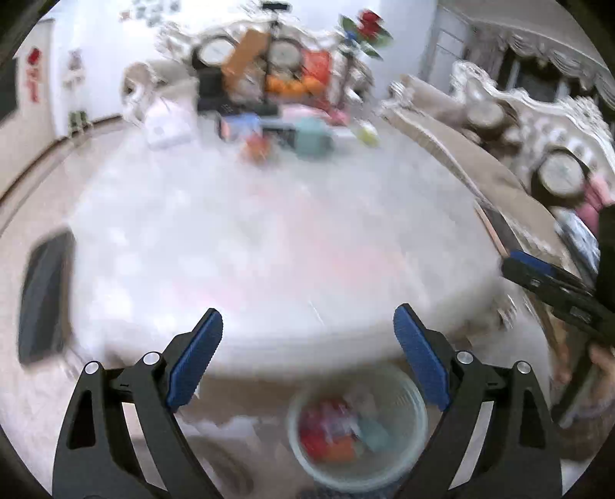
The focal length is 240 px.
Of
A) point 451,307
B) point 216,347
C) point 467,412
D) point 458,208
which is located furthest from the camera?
point 458,208

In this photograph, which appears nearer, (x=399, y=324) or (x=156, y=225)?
(x=399, y=324)

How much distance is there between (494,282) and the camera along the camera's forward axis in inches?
9.27

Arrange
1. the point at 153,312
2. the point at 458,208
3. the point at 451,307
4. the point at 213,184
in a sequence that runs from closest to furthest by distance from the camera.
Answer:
the point at 153,312 → the point at 451,307 → the point at 213,184 → the point at 458,208

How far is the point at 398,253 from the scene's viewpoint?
0.232 meters

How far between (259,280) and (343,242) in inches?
3.70

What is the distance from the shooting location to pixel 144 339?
0.431 feet

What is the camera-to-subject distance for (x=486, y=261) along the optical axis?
250 millimetres

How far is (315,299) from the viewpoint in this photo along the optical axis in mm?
181

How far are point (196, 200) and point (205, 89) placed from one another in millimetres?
479

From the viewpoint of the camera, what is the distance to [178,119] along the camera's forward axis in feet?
1.138

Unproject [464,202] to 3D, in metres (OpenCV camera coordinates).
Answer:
(0.290, -0.085, 0.362)

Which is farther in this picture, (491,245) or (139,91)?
(139,91)

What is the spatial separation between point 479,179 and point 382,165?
2.242 ft

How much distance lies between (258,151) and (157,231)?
192 mm

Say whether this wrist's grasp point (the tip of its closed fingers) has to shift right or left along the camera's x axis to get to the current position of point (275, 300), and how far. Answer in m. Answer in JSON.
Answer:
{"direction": "left", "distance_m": 0.024}

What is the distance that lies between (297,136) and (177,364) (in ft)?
1.153

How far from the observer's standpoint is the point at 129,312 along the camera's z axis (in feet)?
0.457

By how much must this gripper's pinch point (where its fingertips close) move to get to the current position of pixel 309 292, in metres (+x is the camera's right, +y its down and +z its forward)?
(0.002, 0.000, 0.054)

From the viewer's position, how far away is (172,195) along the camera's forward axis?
0.245 meters

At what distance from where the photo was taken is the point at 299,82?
57.0 centimetres

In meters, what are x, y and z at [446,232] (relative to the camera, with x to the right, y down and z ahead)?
(0.187, -0.021, 0.277)

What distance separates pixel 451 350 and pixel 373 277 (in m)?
0.135

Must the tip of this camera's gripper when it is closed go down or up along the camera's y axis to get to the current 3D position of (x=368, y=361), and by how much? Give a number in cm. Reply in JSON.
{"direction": "down", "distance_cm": 5.4}

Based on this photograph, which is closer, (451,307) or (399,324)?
(399,324)

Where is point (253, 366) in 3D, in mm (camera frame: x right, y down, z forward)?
(-37, 81, 144)

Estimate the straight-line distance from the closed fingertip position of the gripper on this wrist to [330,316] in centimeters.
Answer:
4.7
